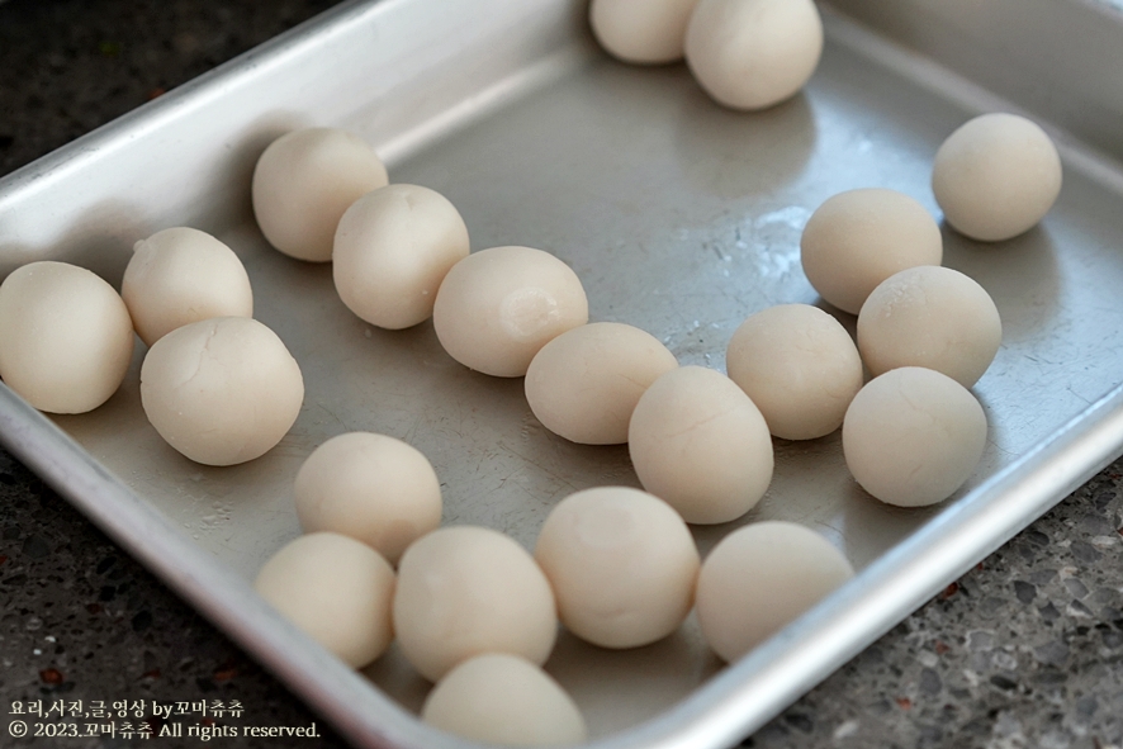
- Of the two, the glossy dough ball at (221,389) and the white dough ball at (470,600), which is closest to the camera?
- the white dough ball
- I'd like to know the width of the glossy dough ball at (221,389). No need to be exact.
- 0.03 m
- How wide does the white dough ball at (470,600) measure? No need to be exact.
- 0.03 m
